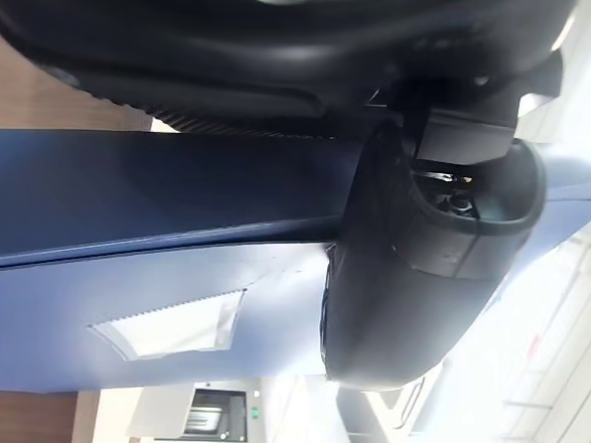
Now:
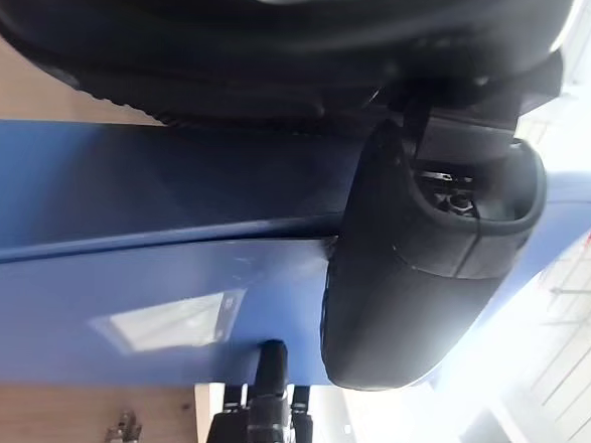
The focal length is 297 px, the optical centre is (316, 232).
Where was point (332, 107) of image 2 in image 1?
on the gripper
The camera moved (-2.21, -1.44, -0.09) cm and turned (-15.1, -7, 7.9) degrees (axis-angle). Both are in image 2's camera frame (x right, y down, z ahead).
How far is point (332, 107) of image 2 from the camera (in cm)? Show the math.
In image 1: it moves with the camera, so can't triangulate
Estimated depth ≈ 5.5 cm
